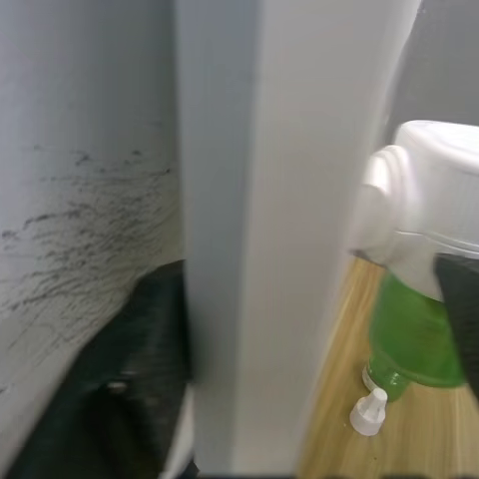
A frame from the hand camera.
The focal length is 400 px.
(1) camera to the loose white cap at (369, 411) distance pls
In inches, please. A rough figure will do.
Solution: 14 in, roughly.
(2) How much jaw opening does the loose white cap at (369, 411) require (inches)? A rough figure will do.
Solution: Maybe 1 in.
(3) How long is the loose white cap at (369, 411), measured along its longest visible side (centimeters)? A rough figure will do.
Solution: Maybe 4 cm.
